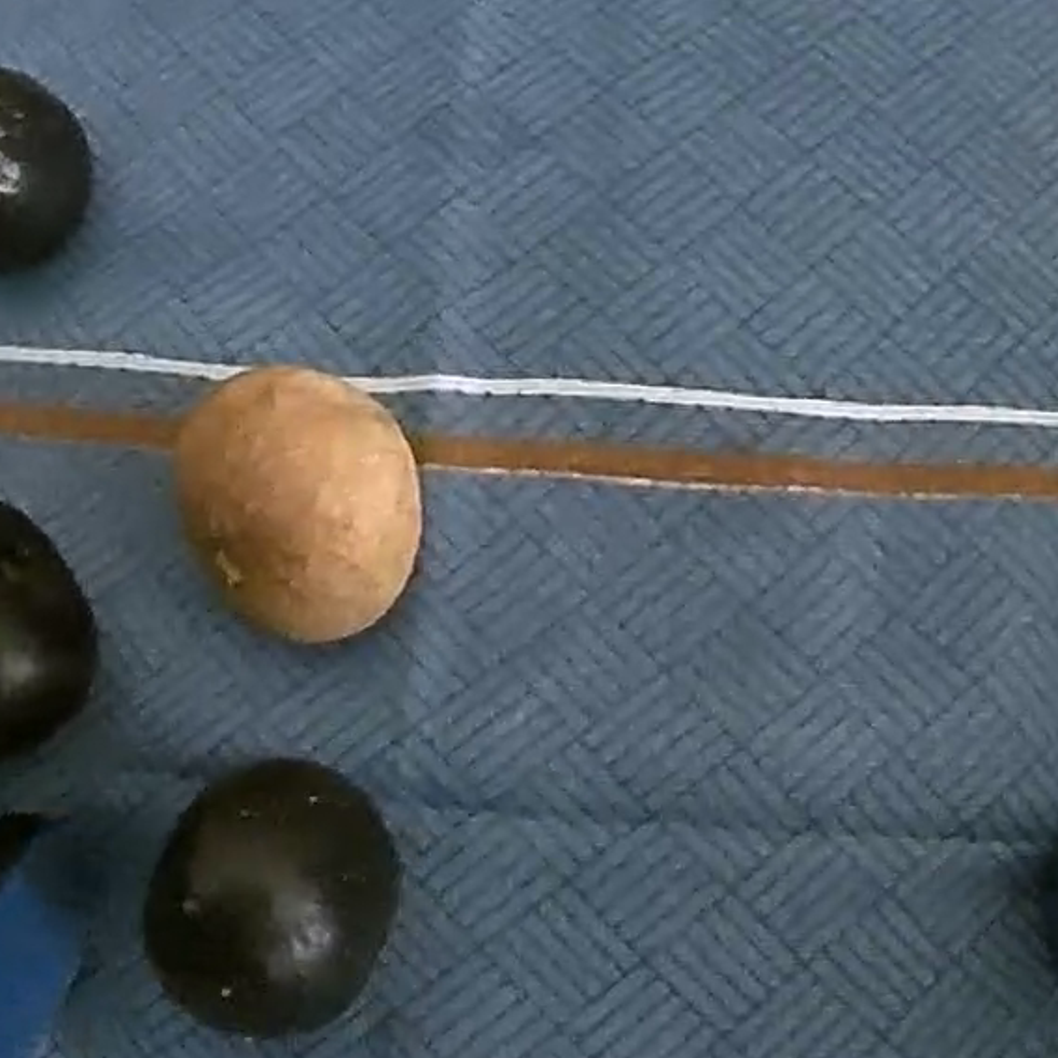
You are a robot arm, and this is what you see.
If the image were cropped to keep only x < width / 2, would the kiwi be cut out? no
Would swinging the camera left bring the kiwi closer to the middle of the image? yes
